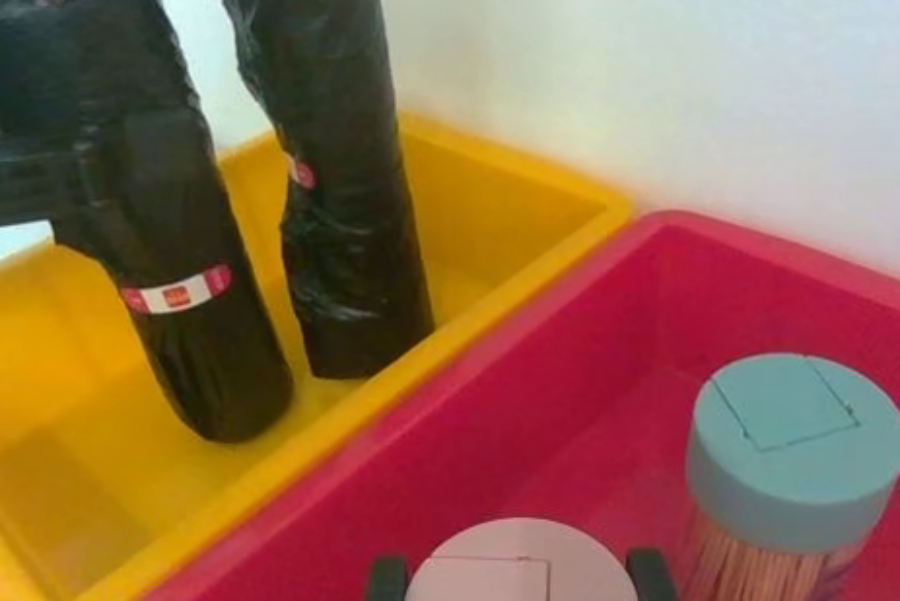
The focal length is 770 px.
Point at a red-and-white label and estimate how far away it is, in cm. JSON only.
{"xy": [191, 292], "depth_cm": 24.8}
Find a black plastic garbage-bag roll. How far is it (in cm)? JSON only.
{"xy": [69, 49], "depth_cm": 17.8}
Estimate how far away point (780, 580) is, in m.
0.187
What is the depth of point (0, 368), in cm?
30.1
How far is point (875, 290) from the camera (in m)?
0.234
